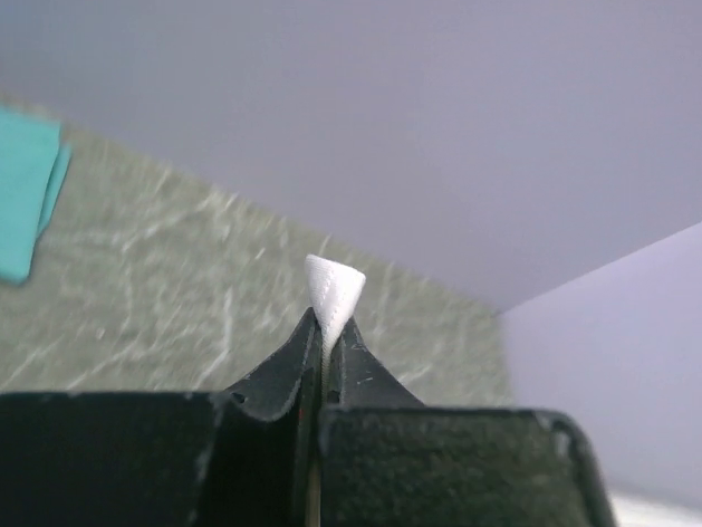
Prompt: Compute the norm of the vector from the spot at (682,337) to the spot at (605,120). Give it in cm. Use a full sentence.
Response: From the spot at (682,337) to the spot at (605,120) it is 41.6 cm.

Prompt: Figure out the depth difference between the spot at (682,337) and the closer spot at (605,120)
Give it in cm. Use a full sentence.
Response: The spot at (682,337) is farther from the camera than the spot at (605,120) by 14.8 cm.

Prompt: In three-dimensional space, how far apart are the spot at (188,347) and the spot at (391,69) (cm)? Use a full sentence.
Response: A straight line from the spot at (188,347) to the spot at (391,69) would be 41.7 cm long.

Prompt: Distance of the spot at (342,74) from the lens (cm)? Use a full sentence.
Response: Measured from the camera, the spot at (342,74) is 53.0 cm away.

